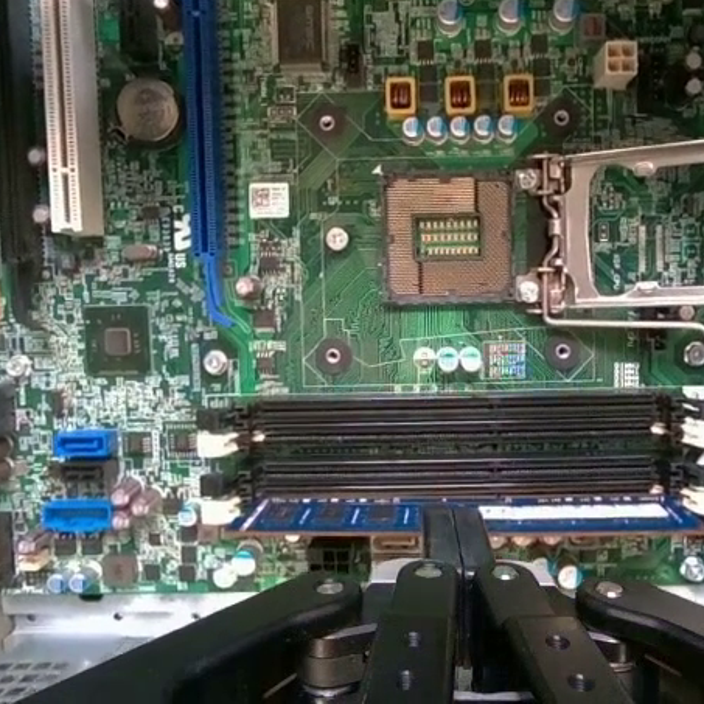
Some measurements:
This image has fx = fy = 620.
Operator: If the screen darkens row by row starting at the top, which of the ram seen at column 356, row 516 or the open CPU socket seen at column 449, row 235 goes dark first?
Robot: the open CPU socket
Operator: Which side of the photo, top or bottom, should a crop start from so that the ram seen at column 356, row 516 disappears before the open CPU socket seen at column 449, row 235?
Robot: bottom
